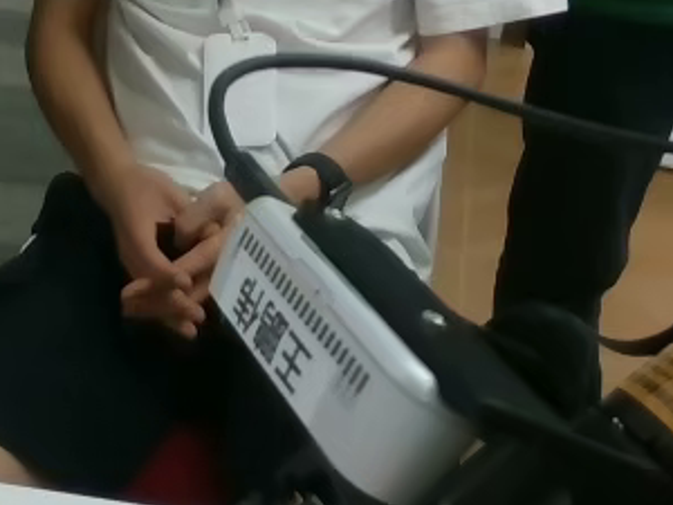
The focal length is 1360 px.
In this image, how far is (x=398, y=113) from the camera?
1052 millimetres

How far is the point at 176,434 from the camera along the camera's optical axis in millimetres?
1042

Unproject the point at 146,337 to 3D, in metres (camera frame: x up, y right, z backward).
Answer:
(-0.063, -0.142, -1.011)

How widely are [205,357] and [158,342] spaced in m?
0.04

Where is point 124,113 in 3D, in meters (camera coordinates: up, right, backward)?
(0.111, -0.169, -1.088)

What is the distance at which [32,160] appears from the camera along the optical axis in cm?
199.0

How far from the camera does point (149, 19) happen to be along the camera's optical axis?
41.08 inches

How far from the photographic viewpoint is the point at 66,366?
95.6 centimetres

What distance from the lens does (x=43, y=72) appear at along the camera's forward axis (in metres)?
1.09

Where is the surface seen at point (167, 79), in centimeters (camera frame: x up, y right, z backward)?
(13.3, -13.1, -105.7)

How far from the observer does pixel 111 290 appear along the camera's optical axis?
3.341 ft

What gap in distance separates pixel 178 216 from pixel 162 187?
0.113 ft

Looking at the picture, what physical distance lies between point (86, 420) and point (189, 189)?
0.695ft

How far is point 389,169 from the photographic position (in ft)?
3.49

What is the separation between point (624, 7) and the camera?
50.27 inches
